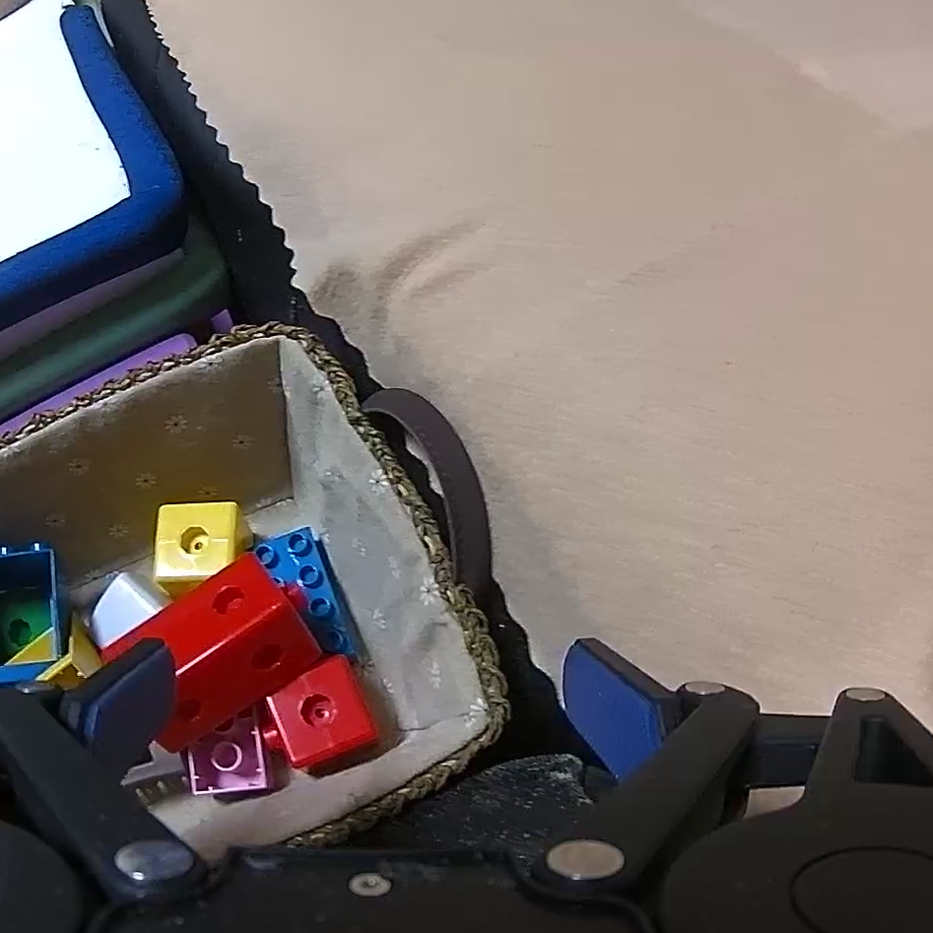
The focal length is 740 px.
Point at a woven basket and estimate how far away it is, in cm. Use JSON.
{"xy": [453, 597], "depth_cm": 23.4}
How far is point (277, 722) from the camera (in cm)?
27.0
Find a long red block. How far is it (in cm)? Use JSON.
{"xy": [236, 632], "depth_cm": 25.3}
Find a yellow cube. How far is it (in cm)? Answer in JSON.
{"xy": [197, 544], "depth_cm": 31.1}
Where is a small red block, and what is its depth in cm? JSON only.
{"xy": [322, 711], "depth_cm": 27.5}
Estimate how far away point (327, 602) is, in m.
0.305
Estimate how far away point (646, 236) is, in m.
0.223
